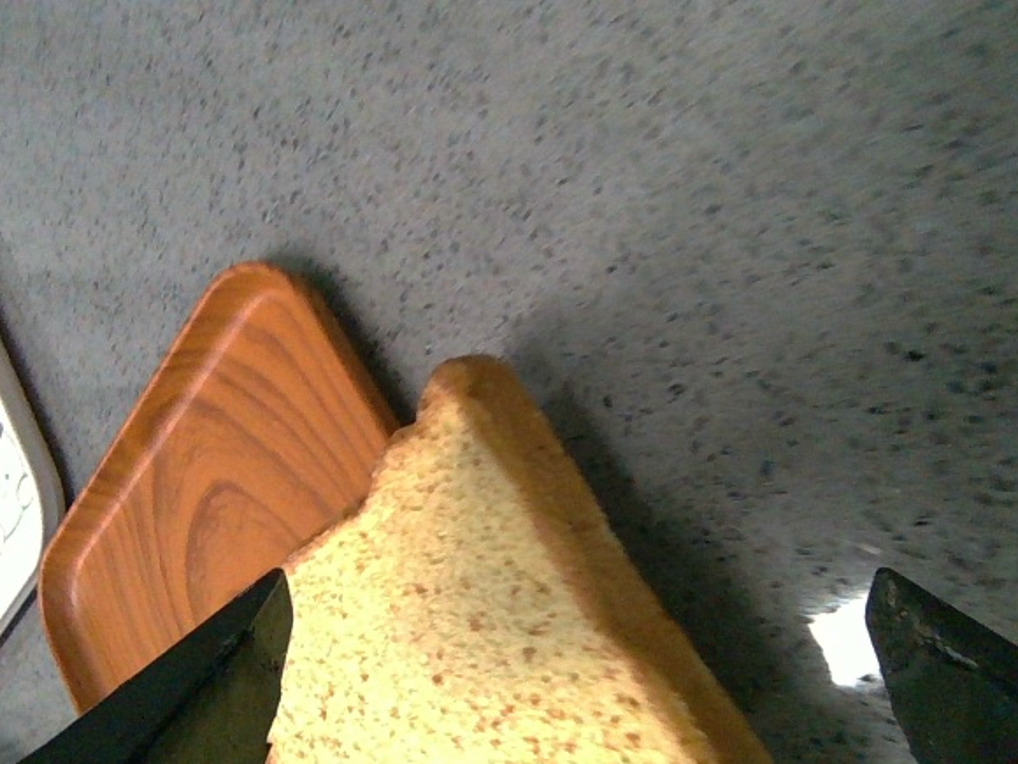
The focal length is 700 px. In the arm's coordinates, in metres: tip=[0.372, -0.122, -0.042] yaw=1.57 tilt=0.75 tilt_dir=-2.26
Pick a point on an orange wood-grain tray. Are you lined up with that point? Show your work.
Orange wood-grain tray: pixel (253, 438)
Where the gripper would land, going straight down: (693, 526)
Gap right in the picture ≈ -0.136 m
Gap up in the picture ≈ 0.010 m
Picture right, in the arm's axes = (cos(yaw), sin(yaw)) = (cos(1.57), sin(1.57)) = (0.001, 1.000)
Picture up, in the arm's axes = (-sin(yaw), cos(yaw)) = (-1.000, 0.001)
Move = gap right · picture right + gap up · picture up = -0.136 · (0.001, 1.000) + 0.010 · (-1.000, 0.001) = (-0.010, -0.136) m
New position = tip + move = (0.372, -0.122) + (-0.010, -0.136) = (0.362, -0.258) m
Distance to move = √((-0.010)² + (-0.136)²) = 0.136 m
Lined up (within 0.02 m)? 0.136 ≥ 0.02, so no
